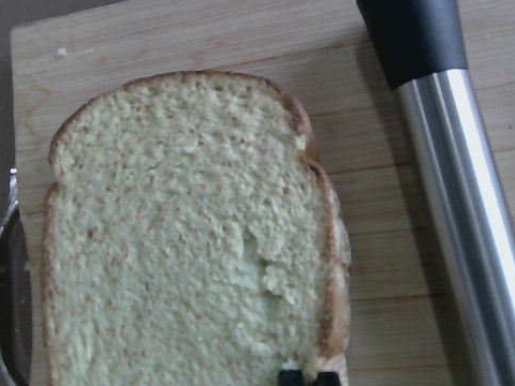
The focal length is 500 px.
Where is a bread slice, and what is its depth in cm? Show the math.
Pixel: (195, 262)
Opposite edges: (45, 229), (343, 229)
Span in pixels = 343 − 45 = 298 px
Real span ≈ 10.2 cm
Distance = focal length × real span ÷ span in pixels = 500 × 10.2 ÷ 298 = 17.1 cm
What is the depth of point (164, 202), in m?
0.16
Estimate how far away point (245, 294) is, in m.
0.15
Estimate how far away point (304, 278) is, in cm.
14.9
